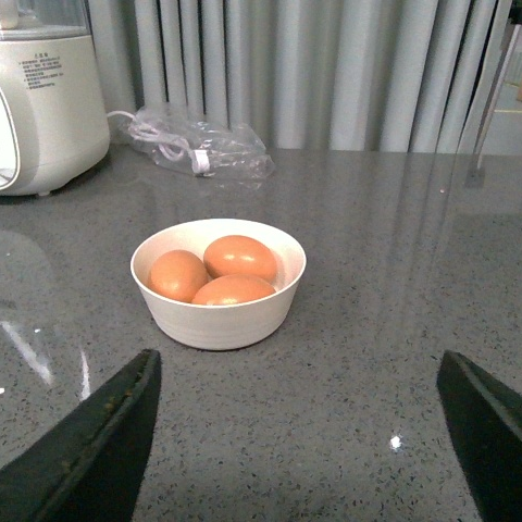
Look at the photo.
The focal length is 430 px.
right shift needed to reach the round white bowl at (228, 326)?
Nope
In gripper-forward terms, how far away is the round white bowl at (228, 326) from the tips in inches?
5
